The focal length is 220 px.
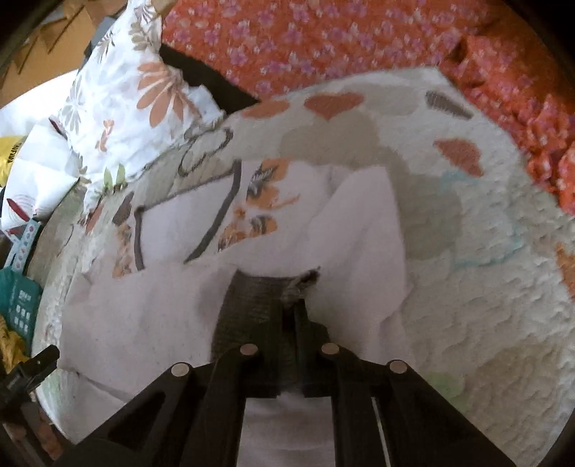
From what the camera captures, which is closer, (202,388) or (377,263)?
(202,388)

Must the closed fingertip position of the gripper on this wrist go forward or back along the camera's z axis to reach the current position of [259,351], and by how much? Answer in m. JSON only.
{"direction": "back", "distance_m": 0.052}

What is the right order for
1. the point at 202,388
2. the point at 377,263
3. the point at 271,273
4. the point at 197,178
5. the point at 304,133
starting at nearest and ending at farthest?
the point at 202,388, the point at 377,263, the point at 271,273, the point at 304,133, the point at 197,178

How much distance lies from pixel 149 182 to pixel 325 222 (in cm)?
33.6

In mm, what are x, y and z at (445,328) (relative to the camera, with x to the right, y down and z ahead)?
(102, 51, 105)

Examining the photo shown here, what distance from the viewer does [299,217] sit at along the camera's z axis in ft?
0.582

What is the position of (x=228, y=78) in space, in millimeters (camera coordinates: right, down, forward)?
(-113, -341, 340)

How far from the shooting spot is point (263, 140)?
10.10 inches

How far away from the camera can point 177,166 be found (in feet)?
1.023

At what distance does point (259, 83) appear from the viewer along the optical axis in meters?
0.355

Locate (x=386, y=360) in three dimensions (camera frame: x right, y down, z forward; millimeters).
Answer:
(57, 64, 103)

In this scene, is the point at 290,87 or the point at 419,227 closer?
the point at 419,227

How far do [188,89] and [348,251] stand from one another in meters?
0.421

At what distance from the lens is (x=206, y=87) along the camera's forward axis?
0.336 metres

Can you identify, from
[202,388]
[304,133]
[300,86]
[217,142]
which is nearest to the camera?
[202,388]

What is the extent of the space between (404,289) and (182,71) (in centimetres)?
50.0

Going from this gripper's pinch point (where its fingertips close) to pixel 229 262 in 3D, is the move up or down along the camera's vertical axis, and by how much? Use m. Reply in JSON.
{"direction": "up", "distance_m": 0.025}

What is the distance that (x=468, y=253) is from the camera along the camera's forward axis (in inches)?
4.79

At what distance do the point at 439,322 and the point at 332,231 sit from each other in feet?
0.318

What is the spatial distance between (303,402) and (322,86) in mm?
423

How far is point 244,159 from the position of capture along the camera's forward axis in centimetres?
24.7

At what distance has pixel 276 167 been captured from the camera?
0.209 m

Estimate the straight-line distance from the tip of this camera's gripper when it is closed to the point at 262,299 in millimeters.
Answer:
16

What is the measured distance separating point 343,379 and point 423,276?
4.06 inches

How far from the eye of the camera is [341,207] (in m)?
0.155

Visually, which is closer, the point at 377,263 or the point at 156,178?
the point at 377,263

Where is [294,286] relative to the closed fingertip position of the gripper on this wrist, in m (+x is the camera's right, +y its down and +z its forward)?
(0.005, -0.012, 0.004)
